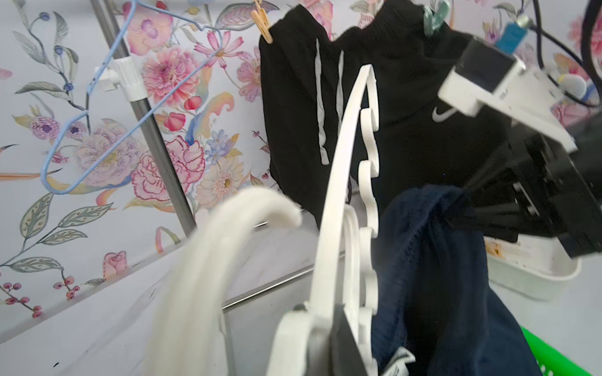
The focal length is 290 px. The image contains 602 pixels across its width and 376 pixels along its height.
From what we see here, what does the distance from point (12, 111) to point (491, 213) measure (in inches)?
26.82

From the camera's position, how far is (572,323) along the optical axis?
44.6 centimetres

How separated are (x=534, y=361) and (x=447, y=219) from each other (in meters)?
0.198

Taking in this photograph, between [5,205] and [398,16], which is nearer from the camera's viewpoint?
[398,16]

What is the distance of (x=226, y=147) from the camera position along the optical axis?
72.7 cm

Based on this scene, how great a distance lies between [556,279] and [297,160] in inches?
18.39

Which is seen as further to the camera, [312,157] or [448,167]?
[312,157]

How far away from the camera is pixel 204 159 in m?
0.708

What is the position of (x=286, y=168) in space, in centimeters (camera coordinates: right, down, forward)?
(-3.1, -4.3, 65.2)

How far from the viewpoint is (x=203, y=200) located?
0.743 metres

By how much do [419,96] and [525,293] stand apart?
0.360 meters

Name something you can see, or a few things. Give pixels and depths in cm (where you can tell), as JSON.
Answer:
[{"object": "white scalloped hanger", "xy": [351, 154]}, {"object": "teal clip", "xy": [434, 18]}, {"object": "tan clothespin", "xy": [262, 21], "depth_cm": 52.0}]

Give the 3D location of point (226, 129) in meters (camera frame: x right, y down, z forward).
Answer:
(-0.178, -0.134, 0.709)

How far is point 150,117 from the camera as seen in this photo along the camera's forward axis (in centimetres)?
40.8

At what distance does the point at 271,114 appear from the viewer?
2.000 feet

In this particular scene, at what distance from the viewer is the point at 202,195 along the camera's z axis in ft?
2.420

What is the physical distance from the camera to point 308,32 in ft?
1.529

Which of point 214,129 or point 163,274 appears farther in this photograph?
point 214,129
